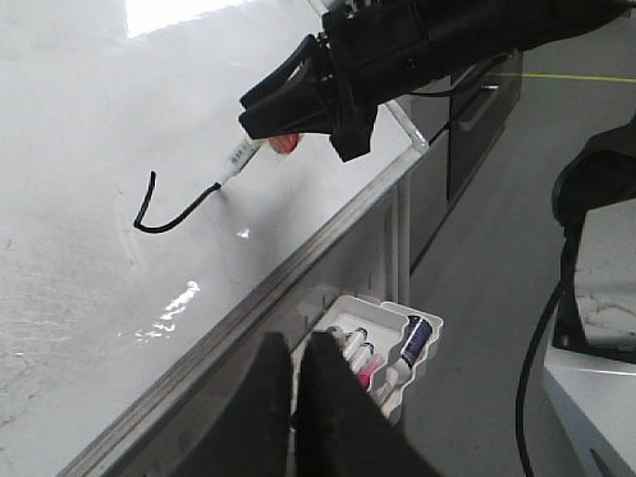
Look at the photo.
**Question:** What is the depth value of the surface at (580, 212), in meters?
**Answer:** Around 0.514m.

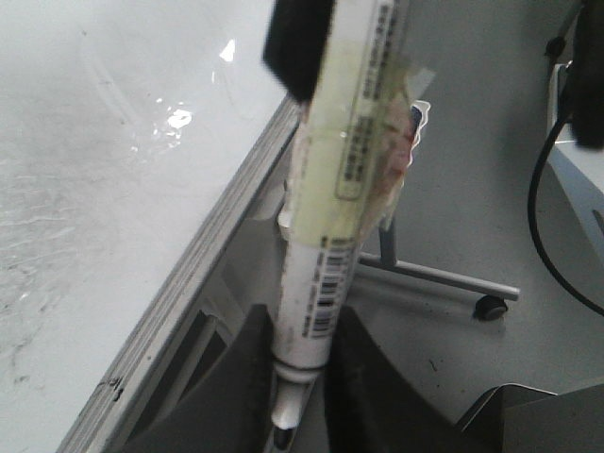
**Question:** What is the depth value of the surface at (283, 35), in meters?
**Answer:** Around 0.092m.

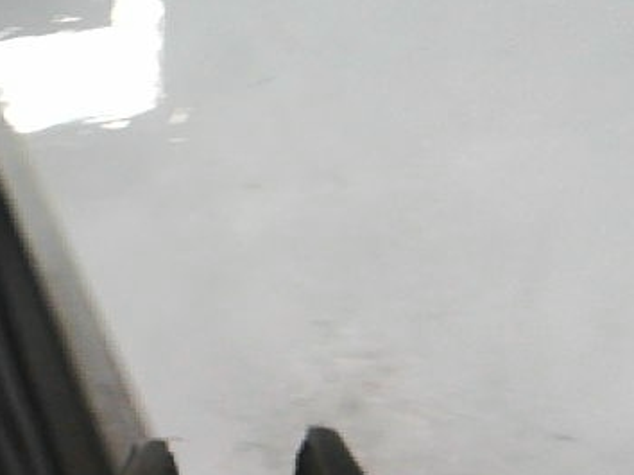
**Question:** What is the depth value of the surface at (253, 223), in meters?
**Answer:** Around 0.392m.

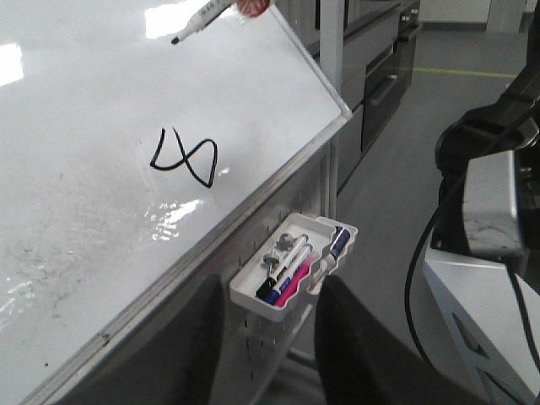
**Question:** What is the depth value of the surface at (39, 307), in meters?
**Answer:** Around 0.308m.

